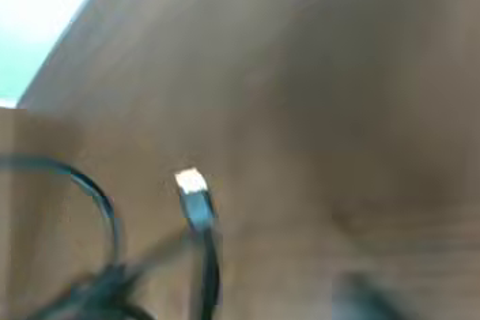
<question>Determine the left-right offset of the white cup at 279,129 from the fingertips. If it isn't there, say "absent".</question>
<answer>absent</answer>
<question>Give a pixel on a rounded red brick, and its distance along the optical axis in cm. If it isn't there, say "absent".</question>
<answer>absent</answer>
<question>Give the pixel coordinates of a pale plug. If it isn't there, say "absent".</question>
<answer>193,198</answer>
